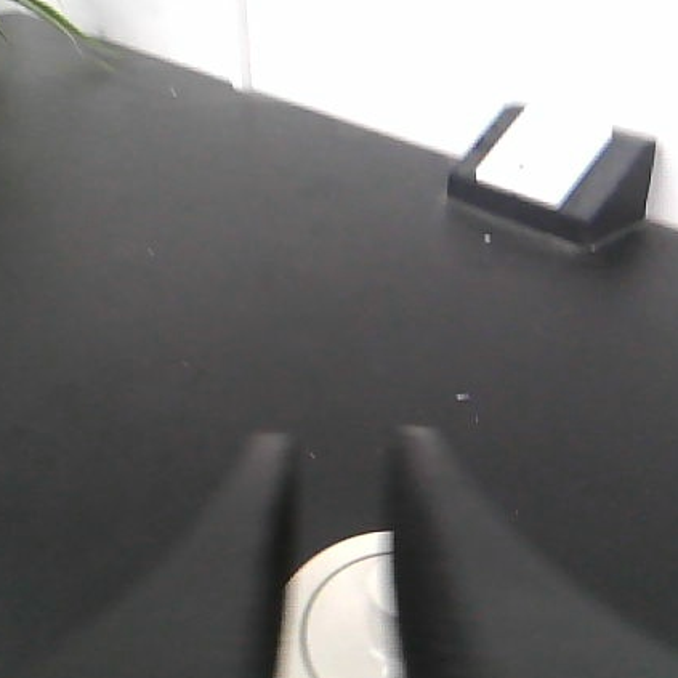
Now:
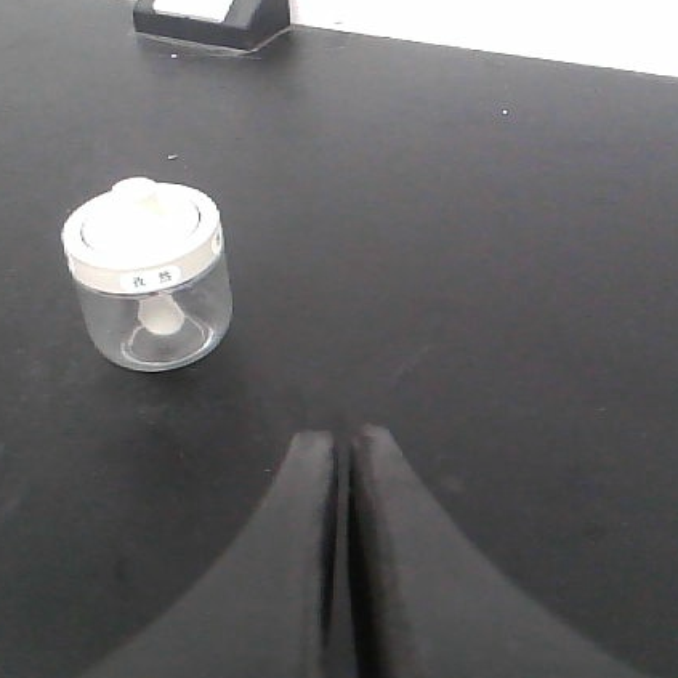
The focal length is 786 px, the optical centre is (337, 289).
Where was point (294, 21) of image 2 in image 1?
[650, 218]
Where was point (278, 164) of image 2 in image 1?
[611, 448]
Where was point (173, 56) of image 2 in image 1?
[486, 238]
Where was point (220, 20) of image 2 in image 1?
[556, 205]
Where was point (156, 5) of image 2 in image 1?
[479, 173]
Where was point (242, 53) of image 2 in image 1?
[575, 250]
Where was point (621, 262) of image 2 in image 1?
out of view
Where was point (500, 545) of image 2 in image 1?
out of view
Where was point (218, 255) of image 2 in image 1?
out of view
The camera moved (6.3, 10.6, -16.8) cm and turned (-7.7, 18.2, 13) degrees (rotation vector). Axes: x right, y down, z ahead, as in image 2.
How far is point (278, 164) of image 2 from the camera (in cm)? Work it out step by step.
In image 1: (611, 448)
Lens distortion: small
With the camera's turn undone = (611, 448) rotated by (7.7, -18.2, -13) degrees = (365, 301)
Parallax in y = 301 - 164 = 137 px
Pixels from centre = 301 - 289 = 12 px
Depth = (focal length · move down - pixels from centre · move ahead) / parallax = (786 · 10.6 - 12 · (-16.8)) / 137 = (8331.6 - (-201.6)) / 137 = 8533.2 / 137 = 62.3 cm
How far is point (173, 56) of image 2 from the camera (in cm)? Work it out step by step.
In image 1: (486, 238)
Lens distortion: small
With the camera's turn undone = (486, 238) rotated by (7.7, -18.2, -13) degrees = (208, 127)
Parallax in y = 127 - 56 = 71 px
Pixels from centre = 127 - 289 = -162 px
Depth = (focal length · move down - pixels from centre · move ahead) / parallax = (786 · 10.6 - (-162) · (-16.8)) / 71 = (8331.6 - 2721.6) / 71 = 5610 / 71 = 79.0 cm
